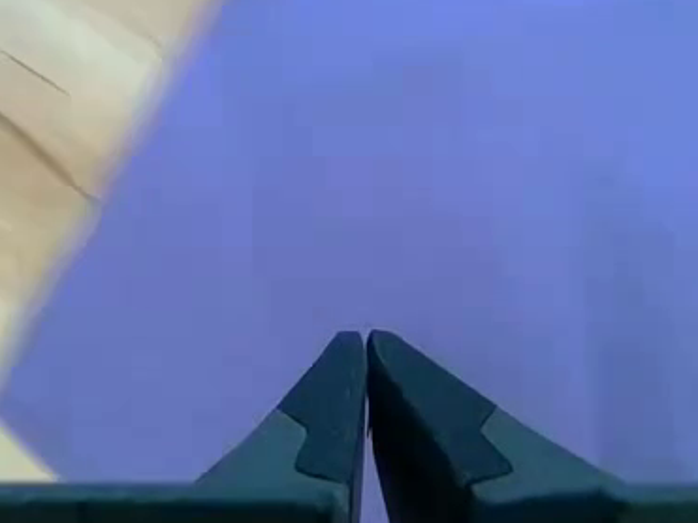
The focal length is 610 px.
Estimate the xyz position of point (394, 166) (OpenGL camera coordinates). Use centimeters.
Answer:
(1.3, 2.7, -17.7)

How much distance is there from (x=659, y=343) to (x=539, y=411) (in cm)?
3.4

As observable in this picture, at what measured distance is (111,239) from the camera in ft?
0.643

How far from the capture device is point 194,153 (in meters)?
0.192

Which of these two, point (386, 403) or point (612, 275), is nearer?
point (386, 403)

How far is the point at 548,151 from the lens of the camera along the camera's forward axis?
16.8 cm

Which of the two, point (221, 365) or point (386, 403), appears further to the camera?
point (221, 365)

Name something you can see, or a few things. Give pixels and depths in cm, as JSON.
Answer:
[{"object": "purple paper", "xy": [557, 162], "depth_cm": 16.7}]

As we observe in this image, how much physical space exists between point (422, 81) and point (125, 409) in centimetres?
13.5

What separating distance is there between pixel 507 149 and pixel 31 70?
16.7cm

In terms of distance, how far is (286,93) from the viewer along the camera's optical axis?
0.187 meters

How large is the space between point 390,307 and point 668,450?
78 mm

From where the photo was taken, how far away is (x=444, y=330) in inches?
6.66

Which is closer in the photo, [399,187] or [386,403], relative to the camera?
[386,403]

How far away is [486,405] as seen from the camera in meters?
0.077

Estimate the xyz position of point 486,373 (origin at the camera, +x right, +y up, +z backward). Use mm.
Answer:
(36, -30, -166)

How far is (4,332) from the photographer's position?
7.96 inches

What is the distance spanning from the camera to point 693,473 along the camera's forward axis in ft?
0.502
